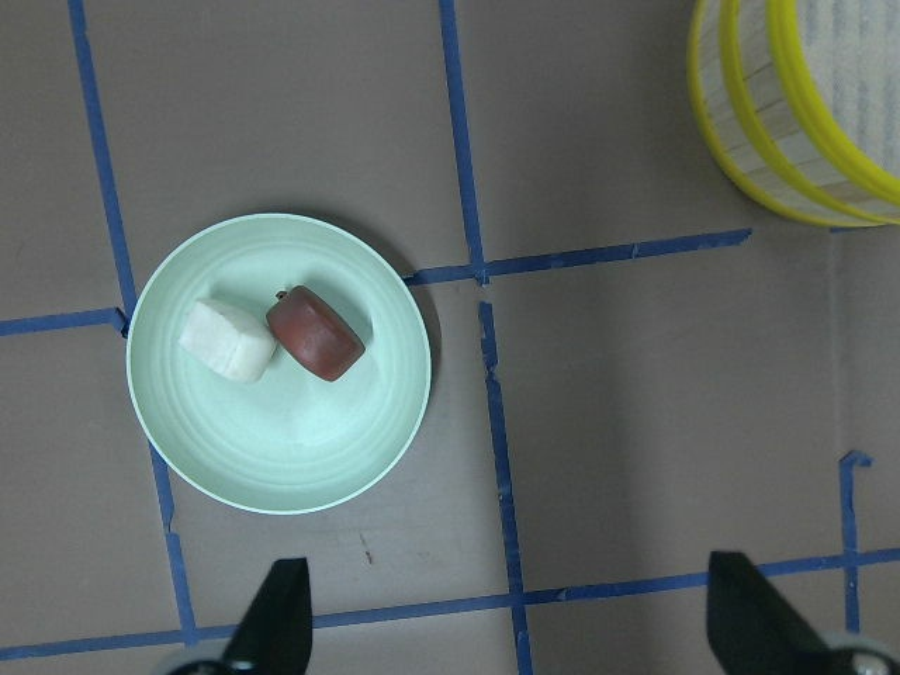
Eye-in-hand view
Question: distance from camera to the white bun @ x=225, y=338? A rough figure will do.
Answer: Roughly 41 centimeters from the viewpoint.

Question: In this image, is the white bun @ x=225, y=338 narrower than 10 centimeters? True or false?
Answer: true

